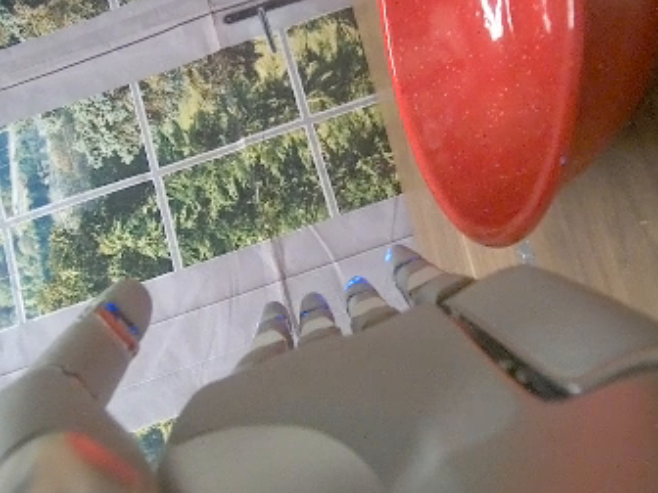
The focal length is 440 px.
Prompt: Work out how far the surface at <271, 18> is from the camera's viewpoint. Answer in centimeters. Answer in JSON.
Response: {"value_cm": 54.2}

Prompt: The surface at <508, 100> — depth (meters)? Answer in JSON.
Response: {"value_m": 0.211}

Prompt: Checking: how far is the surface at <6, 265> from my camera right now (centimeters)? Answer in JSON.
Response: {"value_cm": 50.8}

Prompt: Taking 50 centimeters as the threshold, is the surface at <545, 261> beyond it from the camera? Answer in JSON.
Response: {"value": false}

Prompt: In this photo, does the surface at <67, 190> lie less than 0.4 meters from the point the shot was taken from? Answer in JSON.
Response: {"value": false}

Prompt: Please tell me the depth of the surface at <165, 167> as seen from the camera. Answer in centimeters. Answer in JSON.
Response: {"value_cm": 52.7}

